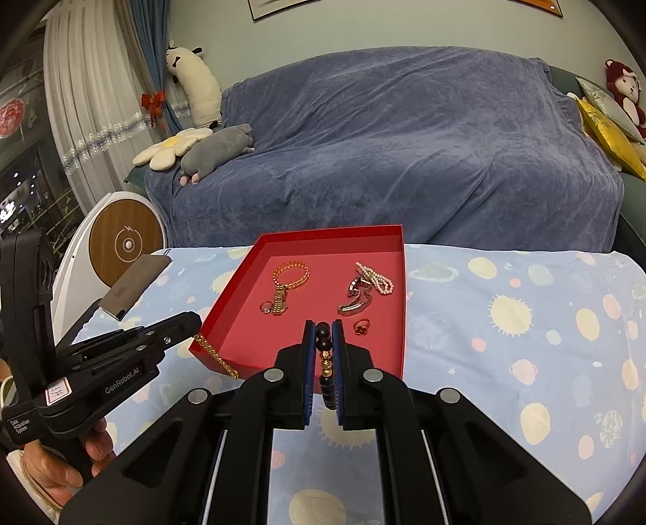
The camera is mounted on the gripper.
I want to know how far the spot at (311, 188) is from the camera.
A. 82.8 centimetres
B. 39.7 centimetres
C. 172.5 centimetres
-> A
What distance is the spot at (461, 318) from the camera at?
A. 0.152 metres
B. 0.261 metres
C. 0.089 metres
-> B
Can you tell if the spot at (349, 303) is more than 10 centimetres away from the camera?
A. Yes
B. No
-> A
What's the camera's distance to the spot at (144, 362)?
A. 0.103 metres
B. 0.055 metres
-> A
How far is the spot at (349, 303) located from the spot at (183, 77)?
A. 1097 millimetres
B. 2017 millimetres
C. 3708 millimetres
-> B
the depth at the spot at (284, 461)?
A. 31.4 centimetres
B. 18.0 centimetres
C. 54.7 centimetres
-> B
